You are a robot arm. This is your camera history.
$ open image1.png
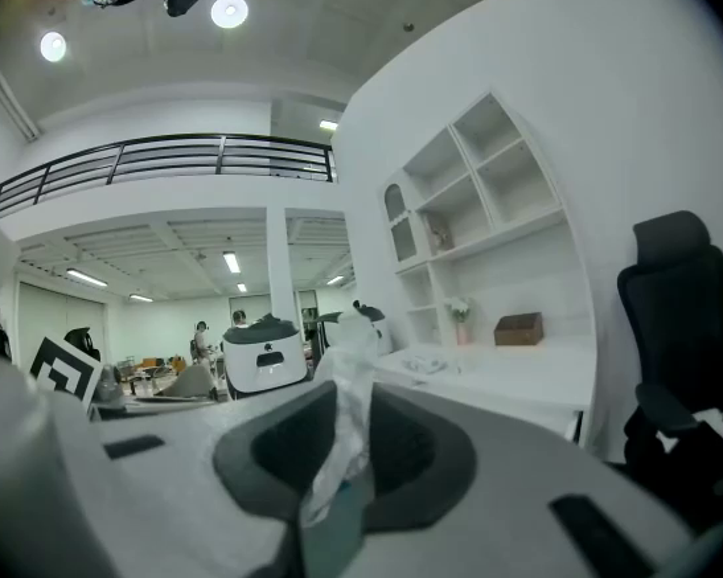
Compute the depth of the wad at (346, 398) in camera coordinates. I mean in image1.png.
100 mm
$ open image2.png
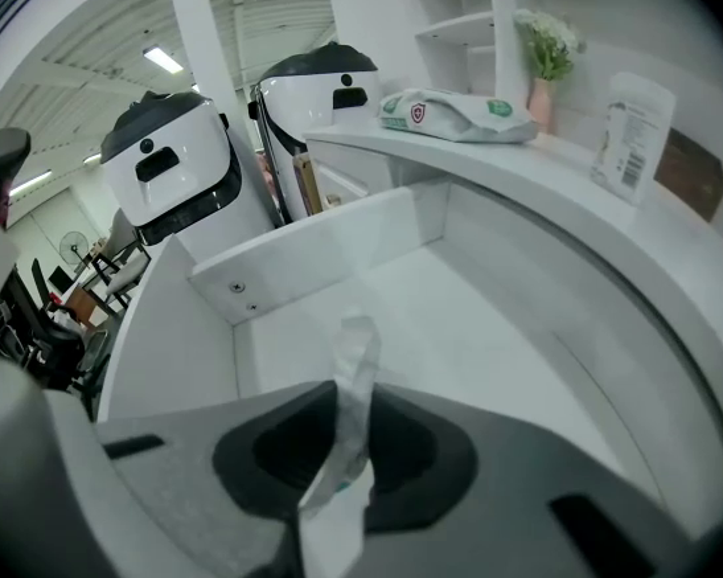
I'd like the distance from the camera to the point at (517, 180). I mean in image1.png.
783 mm
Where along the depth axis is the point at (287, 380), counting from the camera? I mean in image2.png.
162 mm
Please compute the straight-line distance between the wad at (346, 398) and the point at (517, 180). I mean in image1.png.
1206 mm
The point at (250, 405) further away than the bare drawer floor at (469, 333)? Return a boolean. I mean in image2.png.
false
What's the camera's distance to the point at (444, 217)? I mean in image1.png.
1191 mm
